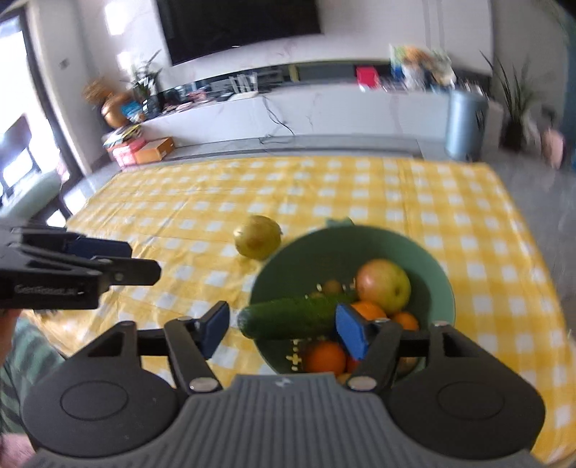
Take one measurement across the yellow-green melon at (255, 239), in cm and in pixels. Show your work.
Actual size ≈ 6.6 cm
Endpoints: (240, 254), (275, 221)
Apparent size = √((275 − 240)² + (254 − 221)²) = 48 px
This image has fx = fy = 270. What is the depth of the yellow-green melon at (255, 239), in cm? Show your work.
Depth = focal length × actual size / apparent size = 270 × 6.6 / 48 = 37.1 cm
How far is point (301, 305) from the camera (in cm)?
23.6
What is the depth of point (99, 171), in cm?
222.8
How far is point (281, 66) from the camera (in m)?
1.633
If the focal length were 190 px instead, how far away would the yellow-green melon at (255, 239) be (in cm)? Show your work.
Depth = focal length × actual size / apparent size = 190 × 6.6 / 48 = 26.1 cm
